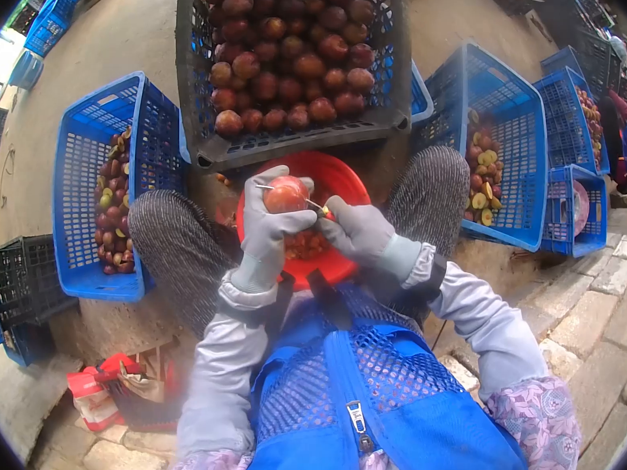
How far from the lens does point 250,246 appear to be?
0.26m

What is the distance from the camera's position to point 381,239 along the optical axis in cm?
29.2

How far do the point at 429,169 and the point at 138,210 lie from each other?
41.4 centimetres

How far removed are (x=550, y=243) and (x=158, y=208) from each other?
1.22m

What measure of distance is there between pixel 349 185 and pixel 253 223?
304 millimetres

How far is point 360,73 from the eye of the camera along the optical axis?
1.257 feet

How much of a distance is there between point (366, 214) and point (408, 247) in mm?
72

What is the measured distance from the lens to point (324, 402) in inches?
6.03

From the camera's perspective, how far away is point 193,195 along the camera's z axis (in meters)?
0.73

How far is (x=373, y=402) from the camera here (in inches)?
5.53

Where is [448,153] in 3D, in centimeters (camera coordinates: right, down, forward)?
(20.1, -12.1, 31.3)

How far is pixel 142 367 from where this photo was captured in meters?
0.50

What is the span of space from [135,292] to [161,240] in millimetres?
277

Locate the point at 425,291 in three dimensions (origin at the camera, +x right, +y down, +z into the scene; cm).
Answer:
(18.0, 9.3, 36.3)

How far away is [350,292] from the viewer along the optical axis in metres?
0.37

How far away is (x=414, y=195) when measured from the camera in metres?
0.34

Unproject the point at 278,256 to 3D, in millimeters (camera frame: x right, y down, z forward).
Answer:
(-38, 23, 263)
